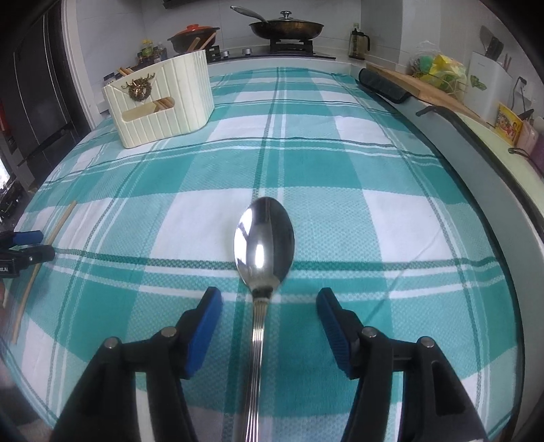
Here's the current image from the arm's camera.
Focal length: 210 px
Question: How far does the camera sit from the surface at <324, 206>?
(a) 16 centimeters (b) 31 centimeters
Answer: a

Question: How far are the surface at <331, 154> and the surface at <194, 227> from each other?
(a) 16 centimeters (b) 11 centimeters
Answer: a

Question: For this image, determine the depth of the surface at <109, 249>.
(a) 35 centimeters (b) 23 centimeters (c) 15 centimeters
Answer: c

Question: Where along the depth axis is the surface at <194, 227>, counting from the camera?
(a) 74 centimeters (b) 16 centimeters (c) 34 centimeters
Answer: b

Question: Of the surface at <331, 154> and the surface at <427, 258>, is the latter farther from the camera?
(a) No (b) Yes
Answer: a

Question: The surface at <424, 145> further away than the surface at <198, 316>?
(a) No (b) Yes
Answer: b

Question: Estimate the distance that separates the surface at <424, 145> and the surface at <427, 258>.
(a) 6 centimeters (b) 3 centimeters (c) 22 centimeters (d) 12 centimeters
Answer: c

